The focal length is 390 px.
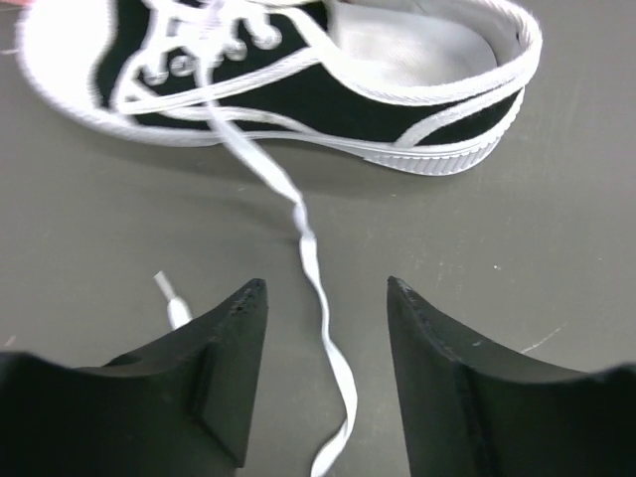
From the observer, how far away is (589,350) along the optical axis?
0.224 m

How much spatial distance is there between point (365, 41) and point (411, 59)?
0.024 metres

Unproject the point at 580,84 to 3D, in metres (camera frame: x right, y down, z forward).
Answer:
(0.149, -0.089, 0.222)

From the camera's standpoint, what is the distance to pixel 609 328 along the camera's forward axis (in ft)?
0.735

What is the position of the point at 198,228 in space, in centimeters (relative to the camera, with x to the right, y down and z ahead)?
(-7.2, -0.6, 22.5)

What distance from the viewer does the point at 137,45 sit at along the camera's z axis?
180mm

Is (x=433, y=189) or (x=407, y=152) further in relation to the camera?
(x=433, y=189)

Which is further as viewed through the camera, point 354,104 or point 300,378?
point 300,378

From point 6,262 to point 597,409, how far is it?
0.933ft

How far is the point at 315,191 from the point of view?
224 mm

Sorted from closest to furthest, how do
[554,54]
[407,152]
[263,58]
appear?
[263,58] < [407,152] < [554,54]

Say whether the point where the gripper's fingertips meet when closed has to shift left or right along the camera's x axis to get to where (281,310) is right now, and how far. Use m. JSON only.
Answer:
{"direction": "left", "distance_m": 0.025}

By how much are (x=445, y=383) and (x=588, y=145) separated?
214 mm

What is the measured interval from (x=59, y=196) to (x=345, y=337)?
186 millimetres

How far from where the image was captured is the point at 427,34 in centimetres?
18.4

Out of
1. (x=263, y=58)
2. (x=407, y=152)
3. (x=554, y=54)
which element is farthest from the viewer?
(x=554, y=54)

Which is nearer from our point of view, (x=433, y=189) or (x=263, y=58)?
(x=263, y=58)

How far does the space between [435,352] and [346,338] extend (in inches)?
5.72

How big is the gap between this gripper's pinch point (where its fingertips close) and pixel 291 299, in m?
0.079

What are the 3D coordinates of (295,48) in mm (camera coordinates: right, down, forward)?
(-10, -71, 143)

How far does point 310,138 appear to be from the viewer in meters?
0.185

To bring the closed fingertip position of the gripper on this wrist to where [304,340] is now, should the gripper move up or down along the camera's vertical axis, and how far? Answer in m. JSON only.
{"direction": "down", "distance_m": 0.039}

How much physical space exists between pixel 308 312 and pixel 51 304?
0.497 ft

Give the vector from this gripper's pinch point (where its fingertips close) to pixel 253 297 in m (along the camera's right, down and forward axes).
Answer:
(-0.023, -0.001, -0.028)

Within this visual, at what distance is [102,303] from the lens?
0.225 meters

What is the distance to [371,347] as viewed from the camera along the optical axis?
0.225 meters

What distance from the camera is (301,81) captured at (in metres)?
0.150
